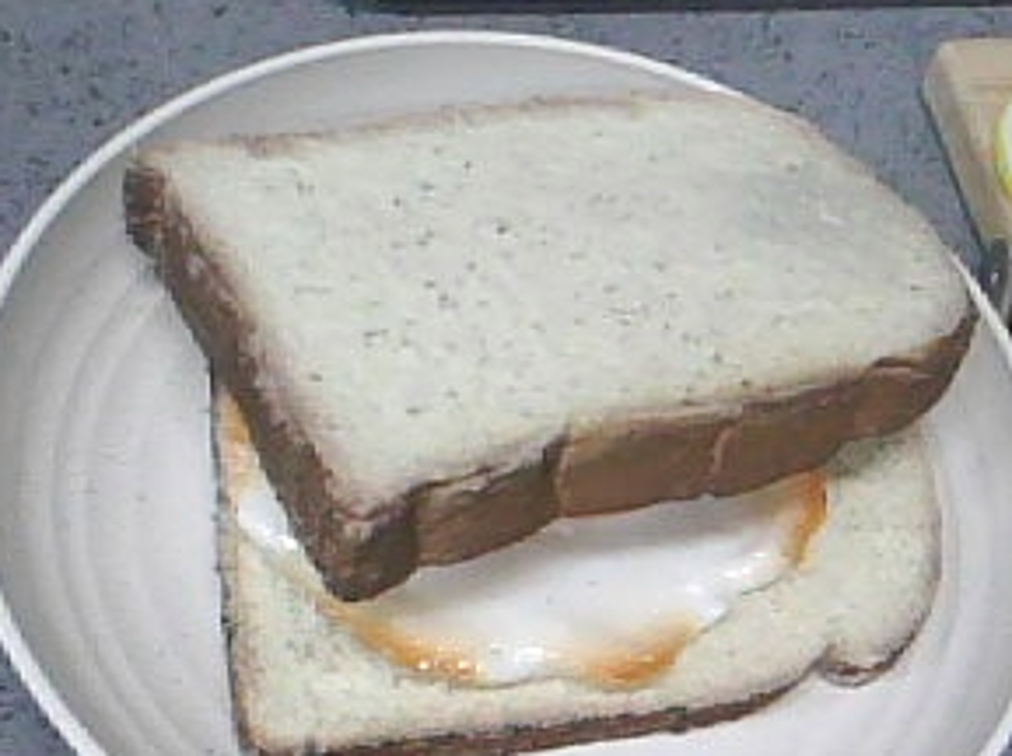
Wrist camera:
In reality, the sandwich is 13 cm wide.
